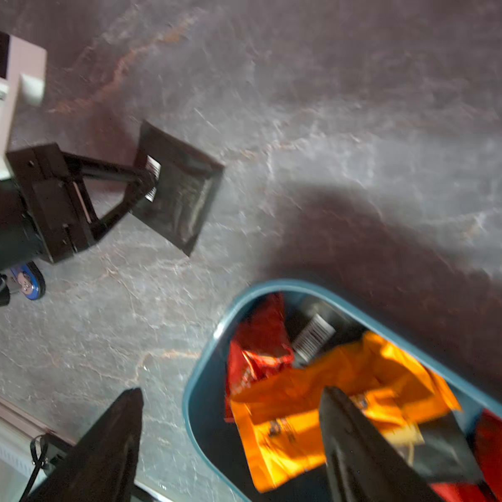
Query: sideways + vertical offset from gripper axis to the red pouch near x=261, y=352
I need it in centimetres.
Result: 2.3 centimetres right and 5.9 centimetres down.
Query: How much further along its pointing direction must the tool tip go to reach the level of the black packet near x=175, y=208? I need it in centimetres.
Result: 18.3 centimetres.
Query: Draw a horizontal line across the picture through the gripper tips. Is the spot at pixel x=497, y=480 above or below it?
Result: Below.
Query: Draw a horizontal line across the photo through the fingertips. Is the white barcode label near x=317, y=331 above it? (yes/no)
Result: Yes.
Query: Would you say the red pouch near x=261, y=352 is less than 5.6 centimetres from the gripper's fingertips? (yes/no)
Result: No.
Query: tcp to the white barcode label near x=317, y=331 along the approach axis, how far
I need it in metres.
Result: 0.108 metres.
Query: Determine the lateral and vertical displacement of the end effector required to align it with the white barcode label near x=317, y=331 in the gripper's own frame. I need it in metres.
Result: 0.069 metres right and 0.067 metres down.
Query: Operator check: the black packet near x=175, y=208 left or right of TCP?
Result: Left.
